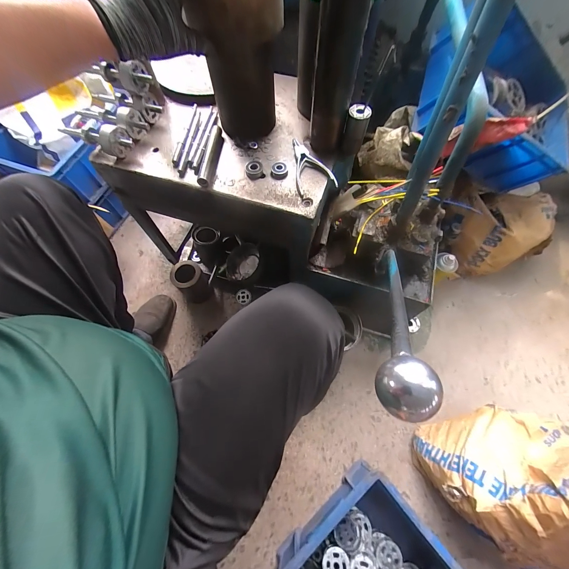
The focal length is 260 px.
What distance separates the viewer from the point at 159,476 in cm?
27.9

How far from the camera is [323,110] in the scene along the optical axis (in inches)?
18.19

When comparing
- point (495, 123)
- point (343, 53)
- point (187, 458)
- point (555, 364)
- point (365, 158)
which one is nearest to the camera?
point (187, 458)

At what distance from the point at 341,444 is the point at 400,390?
2.245ft

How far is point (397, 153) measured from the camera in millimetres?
595

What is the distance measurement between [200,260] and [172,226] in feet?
0.701

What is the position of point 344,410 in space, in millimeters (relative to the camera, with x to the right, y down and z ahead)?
(168, 352, 737)

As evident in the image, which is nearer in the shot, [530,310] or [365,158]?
[365,158]

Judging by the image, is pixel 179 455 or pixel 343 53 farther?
pixel 343 53

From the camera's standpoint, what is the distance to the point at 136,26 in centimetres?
33.6

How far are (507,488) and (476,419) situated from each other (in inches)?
5.33

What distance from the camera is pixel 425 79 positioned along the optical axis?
63.4cm

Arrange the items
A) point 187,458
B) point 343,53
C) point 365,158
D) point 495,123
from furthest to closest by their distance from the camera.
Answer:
1. point 365,158
2. point 495,123
3. point 343,53
4. point 187,458

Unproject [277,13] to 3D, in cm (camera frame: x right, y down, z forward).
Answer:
(-1.0, -38.8, 37.7)

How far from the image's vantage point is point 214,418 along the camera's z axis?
1.083 feet

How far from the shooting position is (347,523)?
0.555m

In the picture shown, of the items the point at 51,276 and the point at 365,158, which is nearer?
the point at 51,276

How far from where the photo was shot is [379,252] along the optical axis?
0.545 m

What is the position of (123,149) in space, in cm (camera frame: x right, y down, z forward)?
(-30.6, -25.7, 50.1)

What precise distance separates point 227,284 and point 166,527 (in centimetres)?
61.9

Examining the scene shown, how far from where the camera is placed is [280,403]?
1.090ft

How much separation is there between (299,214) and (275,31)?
10.77 inches

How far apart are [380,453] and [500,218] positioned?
72.8 centimetres
